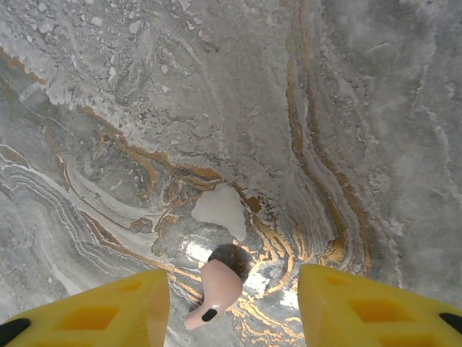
Question: If the hand keeps moving straight where it points, how far until the fingertips are level with the loose earbud at pixel (218,290)?
Answer: Approximately 11 mm.

Question: How much should the hand move in the plane at right angles to the fingers to point right at the loose earbud at pixel (218,290)?
Answer: Adjust 5 mm to the left and 15 mm down.

